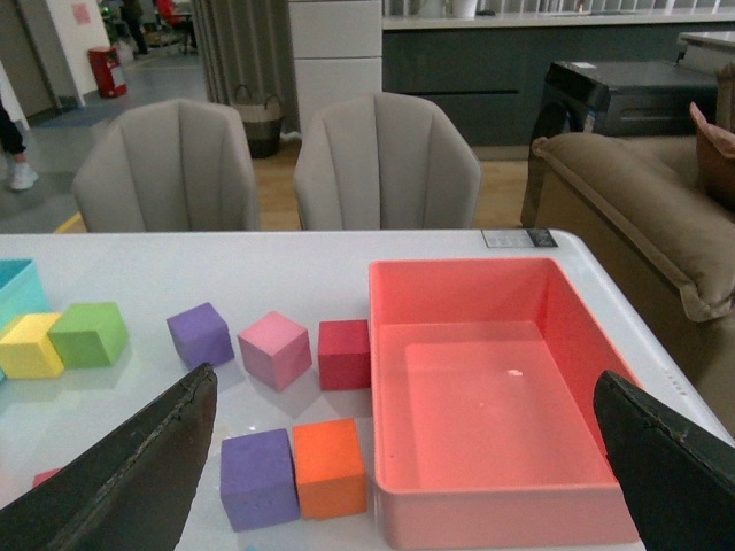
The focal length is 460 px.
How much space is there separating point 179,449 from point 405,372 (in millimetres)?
510

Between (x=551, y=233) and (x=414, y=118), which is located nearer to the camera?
(x=551, y=233)

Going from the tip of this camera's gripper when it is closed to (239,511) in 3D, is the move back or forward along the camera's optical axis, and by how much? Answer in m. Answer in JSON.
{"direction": "forward", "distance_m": 0.293}

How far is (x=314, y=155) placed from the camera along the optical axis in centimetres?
104.4

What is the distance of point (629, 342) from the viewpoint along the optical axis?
0.630 meters

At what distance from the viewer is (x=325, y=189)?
1.084 meters

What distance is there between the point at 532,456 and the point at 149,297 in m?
0.598

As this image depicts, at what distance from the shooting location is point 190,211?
1275 mm

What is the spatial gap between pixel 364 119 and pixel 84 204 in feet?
2.423

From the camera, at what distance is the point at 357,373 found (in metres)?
0.543

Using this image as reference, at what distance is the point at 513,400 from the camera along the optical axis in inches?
21.19

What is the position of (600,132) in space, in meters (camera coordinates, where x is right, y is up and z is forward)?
(0.898, 0.576, 1.756)

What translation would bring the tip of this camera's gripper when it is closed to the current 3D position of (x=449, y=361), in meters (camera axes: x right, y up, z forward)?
(0.098, -0.081, 0.494)

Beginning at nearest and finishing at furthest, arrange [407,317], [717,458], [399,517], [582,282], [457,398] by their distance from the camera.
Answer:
1. [717,458]
2. [399,517]
3. [457,398]
4. [407,317]
5. [582,282]

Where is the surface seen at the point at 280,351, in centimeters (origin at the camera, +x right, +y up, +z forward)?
(-10.1, -8.2, 53.3)

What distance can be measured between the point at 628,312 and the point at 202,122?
1054 millimetres

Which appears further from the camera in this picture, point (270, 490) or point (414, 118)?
point (414, 118)

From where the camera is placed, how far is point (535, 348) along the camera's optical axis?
2.015ft

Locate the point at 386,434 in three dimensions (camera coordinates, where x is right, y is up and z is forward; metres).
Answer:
(0.020, -0.168, 0.499)

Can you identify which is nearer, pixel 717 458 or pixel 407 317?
pixel 717 458

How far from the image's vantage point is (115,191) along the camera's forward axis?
3.913 ft

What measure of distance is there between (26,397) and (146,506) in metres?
0.619

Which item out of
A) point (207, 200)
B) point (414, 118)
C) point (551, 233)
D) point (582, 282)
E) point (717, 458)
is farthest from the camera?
point (207, 200)

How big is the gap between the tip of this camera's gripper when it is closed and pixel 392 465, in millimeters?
402

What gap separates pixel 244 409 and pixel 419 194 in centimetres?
74.8

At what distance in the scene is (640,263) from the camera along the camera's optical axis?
113.3 centimetres

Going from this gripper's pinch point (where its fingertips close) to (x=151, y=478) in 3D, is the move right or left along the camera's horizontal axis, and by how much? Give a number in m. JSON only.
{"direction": "left", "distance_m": 0.043}
